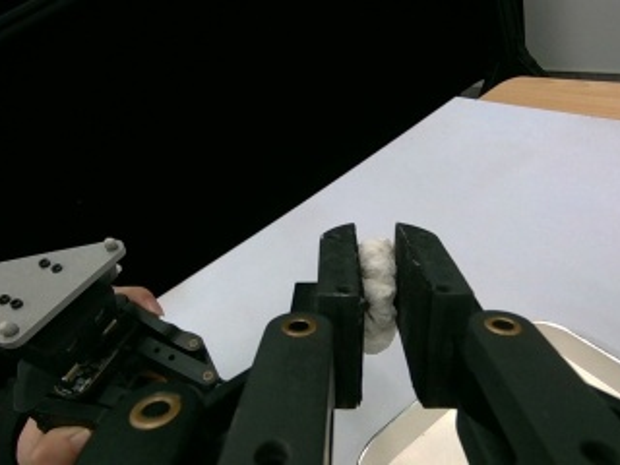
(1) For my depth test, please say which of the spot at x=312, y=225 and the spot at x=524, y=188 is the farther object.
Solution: spot at x=312, y=225
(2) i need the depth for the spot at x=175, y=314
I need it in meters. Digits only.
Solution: 0.472
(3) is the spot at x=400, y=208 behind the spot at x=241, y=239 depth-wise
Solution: No
